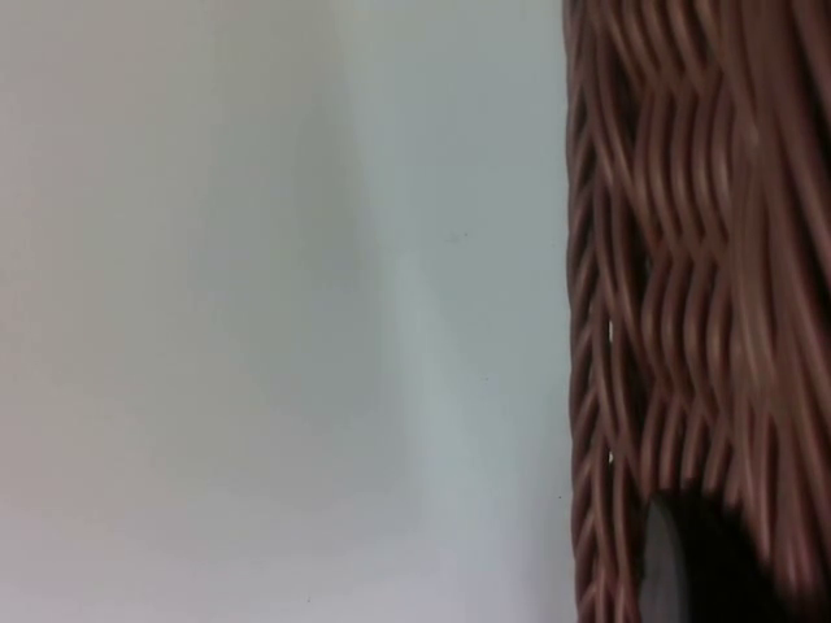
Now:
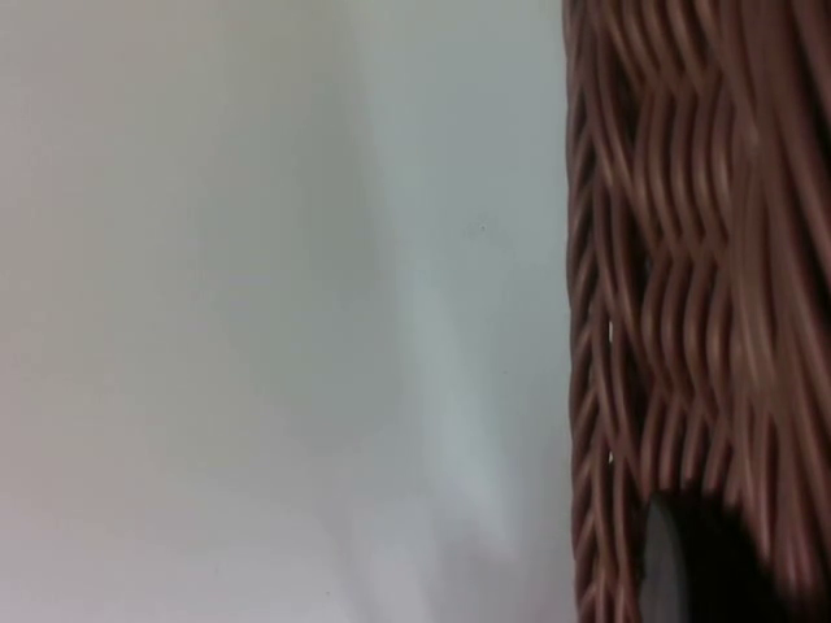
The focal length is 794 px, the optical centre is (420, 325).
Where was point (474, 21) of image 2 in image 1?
[455, 29]
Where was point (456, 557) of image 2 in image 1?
[436, 565]
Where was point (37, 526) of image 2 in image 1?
[12, 535]
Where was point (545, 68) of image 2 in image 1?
[526, 76]
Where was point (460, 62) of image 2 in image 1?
[441, 70]
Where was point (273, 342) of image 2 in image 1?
[252, 349]
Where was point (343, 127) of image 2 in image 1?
[324, 134]
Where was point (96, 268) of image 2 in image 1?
[73, 274]
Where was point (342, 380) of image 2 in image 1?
[322, 388]
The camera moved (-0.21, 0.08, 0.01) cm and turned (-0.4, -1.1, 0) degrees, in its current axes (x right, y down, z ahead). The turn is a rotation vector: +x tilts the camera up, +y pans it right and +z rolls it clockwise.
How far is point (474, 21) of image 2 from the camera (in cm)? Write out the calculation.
Same point in image 1: (455, 29)
Lens distortion: small
With the camera's turn undone = (455, 29) rotated by (0.4, 1.1, 0) degrees = (470, 22)
Disparity in x = 470 - 474 = -4 px, too small to triangulate
Estimated depth ~ 45.6 cm
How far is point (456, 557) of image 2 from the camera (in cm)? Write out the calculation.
Same point in image 1: (436, 565)
Lens distortion: small
With the camera's turn undone = (436, 565) rotated by (0.4, 1.1, 0) degrees = (451, 559)
Disparity in x = 451 - 456 = -5 px, too small to triangulate
Estimated depth ~ 41.8 cm
